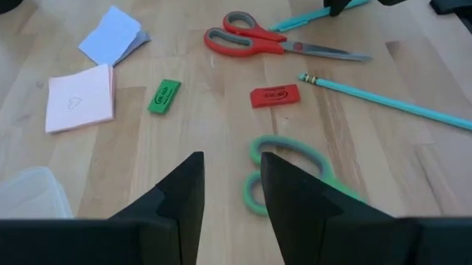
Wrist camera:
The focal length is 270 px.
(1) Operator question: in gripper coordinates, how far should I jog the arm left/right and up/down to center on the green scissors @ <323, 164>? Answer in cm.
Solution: Right 8.8 centimetres, then down 6.1 centimetres.
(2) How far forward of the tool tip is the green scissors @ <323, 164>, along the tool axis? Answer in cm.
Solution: 10.8 centimetres.
